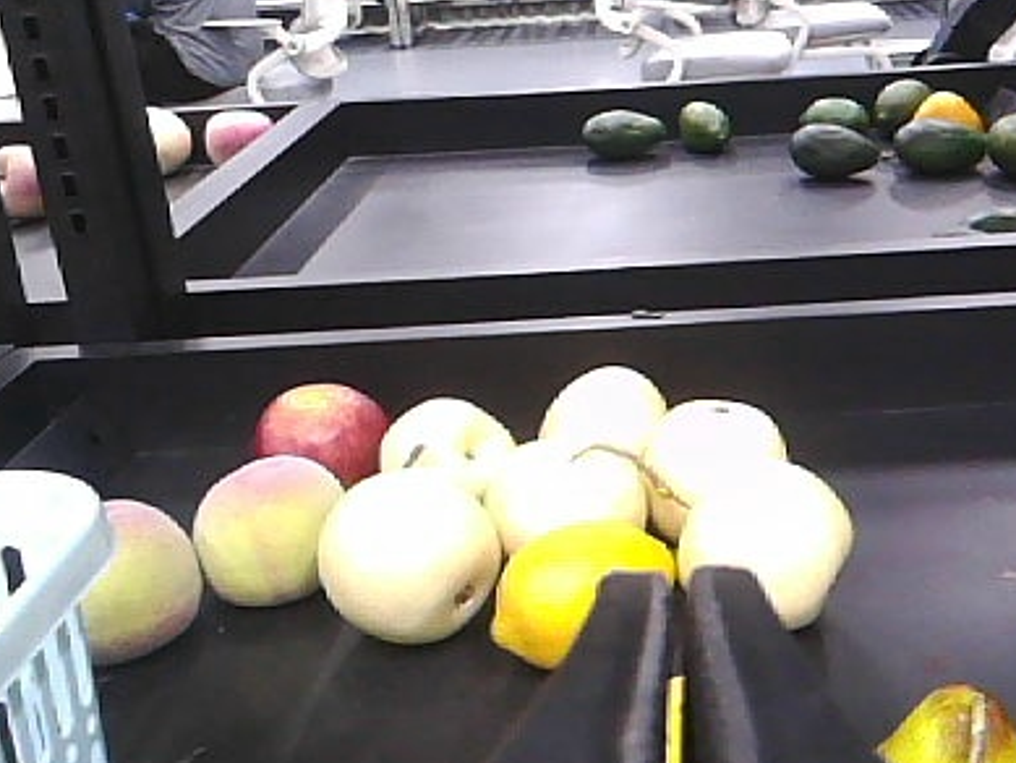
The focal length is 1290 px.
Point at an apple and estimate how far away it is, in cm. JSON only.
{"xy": [408, 547], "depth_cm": 60.4}
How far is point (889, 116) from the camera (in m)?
1.519
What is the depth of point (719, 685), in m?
0.094
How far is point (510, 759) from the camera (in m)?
0.083
